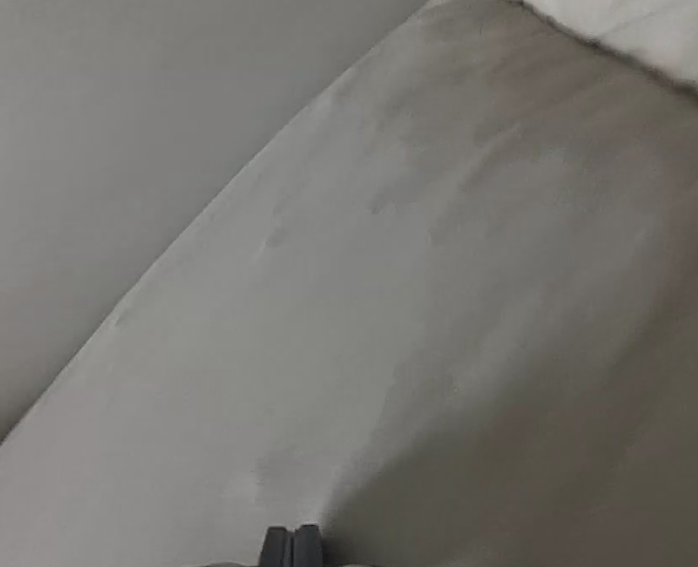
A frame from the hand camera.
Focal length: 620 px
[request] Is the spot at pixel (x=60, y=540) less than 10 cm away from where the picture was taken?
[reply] nope
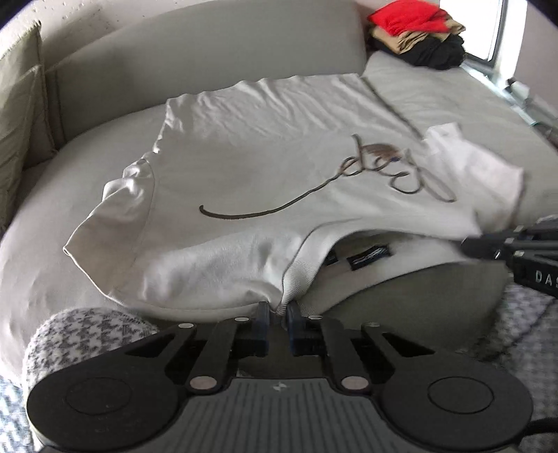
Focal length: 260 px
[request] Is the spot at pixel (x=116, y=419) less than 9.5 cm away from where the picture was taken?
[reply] yep
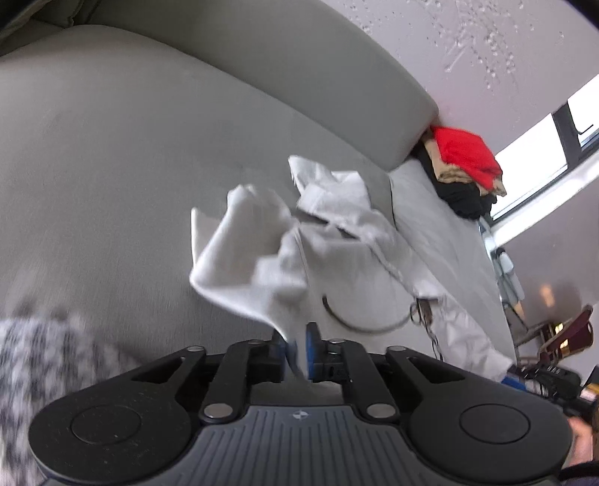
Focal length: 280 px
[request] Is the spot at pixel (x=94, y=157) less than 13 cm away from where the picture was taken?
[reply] nope
